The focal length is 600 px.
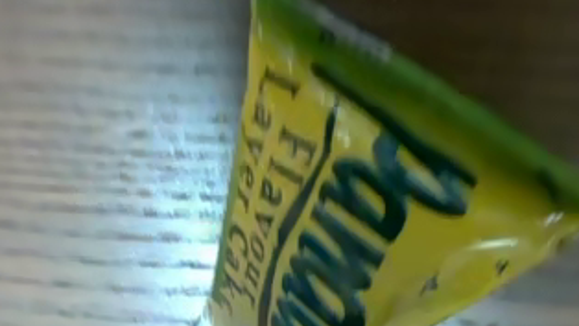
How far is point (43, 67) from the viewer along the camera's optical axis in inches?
4.14

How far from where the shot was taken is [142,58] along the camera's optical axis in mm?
102

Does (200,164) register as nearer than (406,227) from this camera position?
No

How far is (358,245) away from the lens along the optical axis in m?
0.071

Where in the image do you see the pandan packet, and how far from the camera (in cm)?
(353, 260), 7.2 cm

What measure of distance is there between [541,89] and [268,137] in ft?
0.158

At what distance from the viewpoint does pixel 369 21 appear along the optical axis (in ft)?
0.313

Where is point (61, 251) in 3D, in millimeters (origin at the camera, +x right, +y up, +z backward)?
(-44, -17, -118)

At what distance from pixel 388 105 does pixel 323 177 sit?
1.1cm

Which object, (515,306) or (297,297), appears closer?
(297,297)

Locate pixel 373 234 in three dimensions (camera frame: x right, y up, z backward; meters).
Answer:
(0.010, -0.009, -0.070)

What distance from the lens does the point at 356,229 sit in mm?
71

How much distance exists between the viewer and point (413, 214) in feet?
0.223

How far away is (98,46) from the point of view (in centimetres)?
10.3

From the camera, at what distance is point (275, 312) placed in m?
0.081

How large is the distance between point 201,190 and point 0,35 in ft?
0.136

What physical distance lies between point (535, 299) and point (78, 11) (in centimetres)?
9.5
